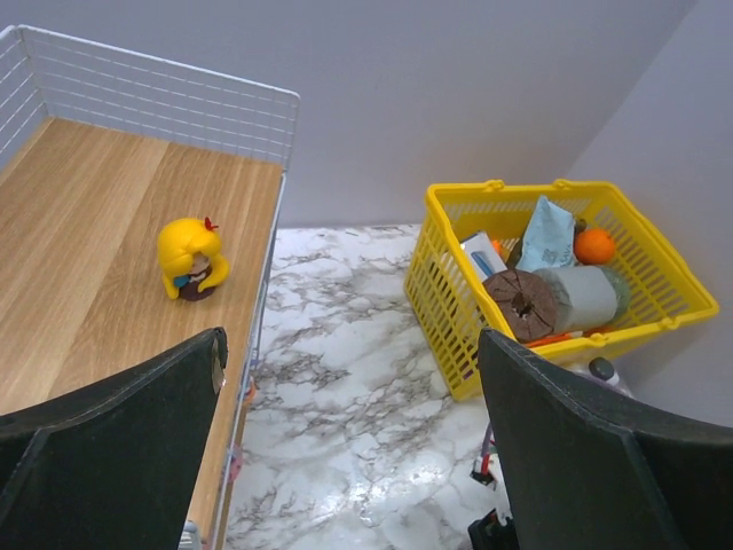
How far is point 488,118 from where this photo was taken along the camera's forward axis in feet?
2.759

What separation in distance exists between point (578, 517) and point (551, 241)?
2.530ft

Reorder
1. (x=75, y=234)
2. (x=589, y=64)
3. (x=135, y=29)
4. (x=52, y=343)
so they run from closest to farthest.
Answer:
(x=52, y=343), (x=75, y=234), (x=135, y=29), (x=589, y=64)

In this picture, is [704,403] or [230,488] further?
[704,403]

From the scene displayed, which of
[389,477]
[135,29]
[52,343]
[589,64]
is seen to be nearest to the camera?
[52,343]

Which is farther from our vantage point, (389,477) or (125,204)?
(389,477)

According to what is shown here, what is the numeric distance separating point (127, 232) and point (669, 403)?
987 mm

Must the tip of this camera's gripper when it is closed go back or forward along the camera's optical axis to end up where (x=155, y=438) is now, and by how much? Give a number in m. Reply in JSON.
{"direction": "back", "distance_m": 0.048}

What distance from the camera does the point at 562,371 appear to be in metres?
0.102

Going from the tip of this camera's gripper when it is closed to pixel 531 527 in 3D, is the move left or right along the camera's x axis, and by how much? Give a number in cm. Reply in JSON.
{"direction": "right", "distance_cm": 4.3}

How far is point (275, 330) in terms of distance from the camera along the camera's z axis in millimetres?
766

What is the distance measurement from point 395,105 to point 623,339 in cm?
51.2

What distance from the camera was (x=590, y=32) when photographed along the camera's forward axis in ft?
2.460

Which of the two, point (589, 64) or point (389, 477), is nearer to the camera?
point (389, 477)

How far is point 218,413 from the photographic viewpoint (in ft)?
0.818

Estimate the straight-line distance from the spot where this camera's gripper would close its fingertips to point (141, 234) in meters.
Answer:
0.227

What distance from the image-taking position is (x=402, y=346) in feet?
2.680

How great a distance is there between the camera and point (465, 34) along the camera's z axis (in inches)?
27.10

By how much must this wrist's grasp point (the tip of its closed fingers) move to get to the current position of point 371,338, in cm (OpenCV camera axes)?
(1.0, 8.6, 66.0)

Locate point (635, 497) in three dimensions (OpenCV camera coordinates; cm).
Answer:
(3.7, 3.0, 6.2)

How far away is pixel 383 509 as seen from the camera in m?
0.639

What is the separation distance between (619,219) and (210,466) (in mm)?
896

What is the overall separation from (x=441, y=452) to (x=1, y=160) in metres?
0.657

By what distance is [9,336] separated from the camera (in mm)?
246

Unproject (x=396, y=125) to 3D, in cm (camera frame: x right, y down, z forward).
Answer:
(4.8, -27.4, 79.2)

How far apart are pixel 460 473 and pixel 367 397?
0.189 metres

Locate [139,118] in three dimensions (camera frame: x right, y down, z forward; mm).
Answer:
(-187, -131, 361)
